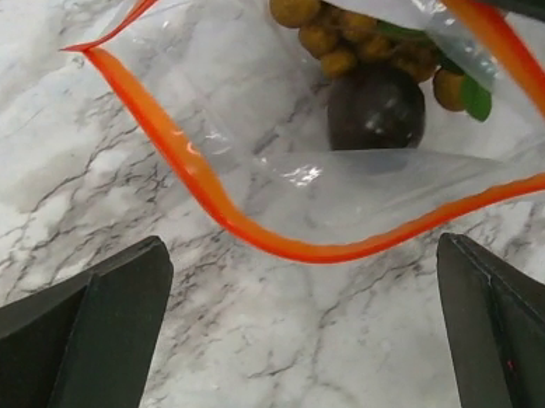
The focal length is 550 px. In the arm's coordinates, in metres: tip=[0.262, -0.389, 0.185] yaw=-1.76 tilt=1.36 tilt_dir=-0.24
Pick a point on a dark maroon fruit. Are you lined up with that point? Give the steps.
Dark maroon fruit: at (377, 108)
Spot straight below the gripper: (243, 355)
Error right in the picture ≈ 0.062 m
Error up in the picture ≈ 0.127 m
Picture right, in the arm's axes = (cos(yaw), sin(yaw)) = (cos(-1.76), sin(-1.76)) = (-0.188, -0.982)
Picture up, in the arm's axes = (-sin(yaw), cos(yaw)) = (0.982, -0.188)
Move = error right × picture right + error up × picture up = 0.062 × (-0.188, -0.982) + 0.127 × (0.982, -0.188) = (0.113, -0.085) m
New position = tip + move = (0.262, -0.389) + (0.113, -0.085) = (0.375, -0.474) m
Distance to move = √(0.113² + (-0.085)²) = 0.141 m
Lined up (within 0.02 m)? 0.141 ≥ 0.02, so no
